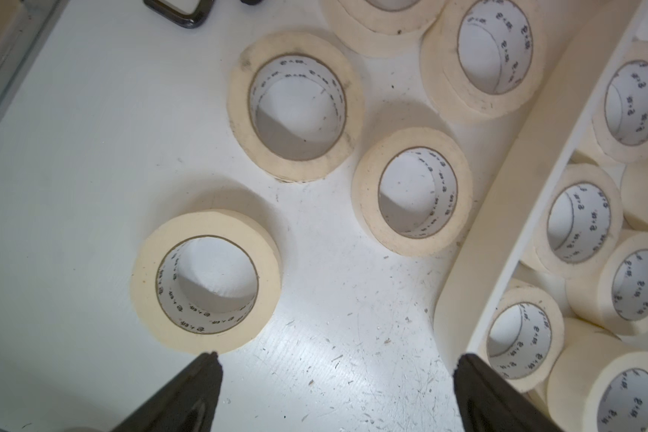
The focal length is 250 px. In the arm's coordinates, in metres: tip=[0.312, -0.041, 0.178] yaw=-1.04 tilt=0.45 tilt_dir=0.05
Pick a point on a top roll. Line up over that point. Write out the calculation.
Top roll: at (633, 119)
Going straight down, the gripper lands at: (303, 263)
Offset right in the picture ≈ 0.381 m
Offset up in the picture ≈ 0.147 m
Picture right, in the arm's axes = (cos(yaw), sin(yaw)) = (cos(-1.04), sin(-1.04)) = (0.506, -0.862)
Picture up, in the arm's axes = (-sin(yaw), cos(yaw)) = (0.862, 0.506)
Move = offset right × picture right + offset up × picture up = 0.381 × (0.506, -0.862) + 0.147 × (0.862, 0.506) = (0.320, -0.254) m
Goal = tip + move = (0.312, -0.041) + (0.320, -0.254) = (0.632, -0.295) m
Distance to move = √(0.320² + (-0.254)²) = 0.409 m
Lined up to begin with (within 0.02 m)? 0.409 ≥ 0.02, so no
